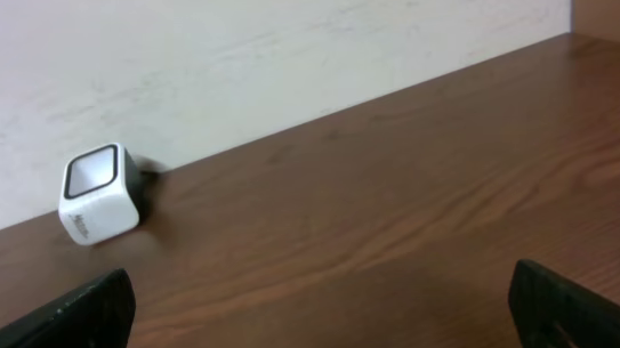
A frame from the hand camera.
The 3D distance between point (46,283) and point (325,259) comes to 14 inches.
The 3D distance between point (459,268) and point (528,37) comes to 19 inches.
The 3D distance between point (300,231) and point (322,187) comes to 3 inches.
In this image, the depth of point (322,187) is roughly 17 inches.
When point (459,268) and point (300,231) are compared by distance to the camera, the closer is point (459,268).
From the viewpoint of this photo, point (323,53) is 22 inches away.
